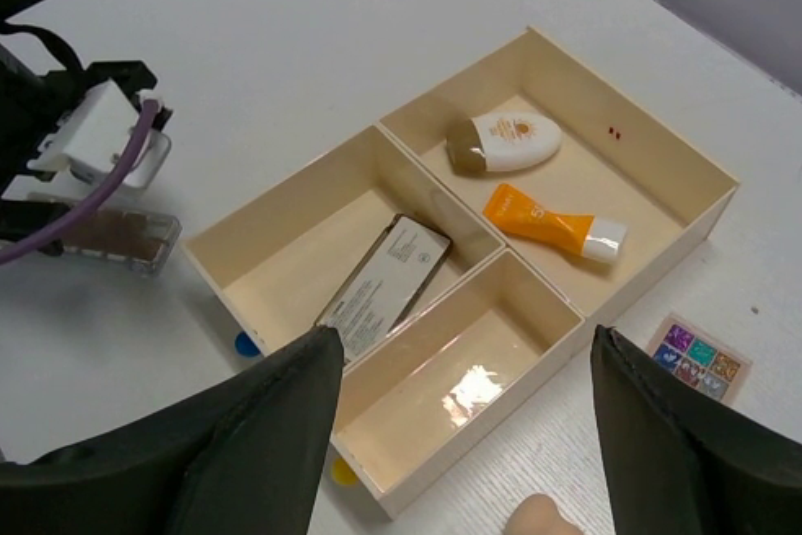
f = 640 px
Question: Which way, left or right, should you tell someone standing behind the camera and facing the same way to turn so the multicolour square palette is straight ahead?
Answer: Right.

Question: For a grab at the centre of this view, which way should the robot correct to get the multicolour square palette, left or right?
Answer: Right.

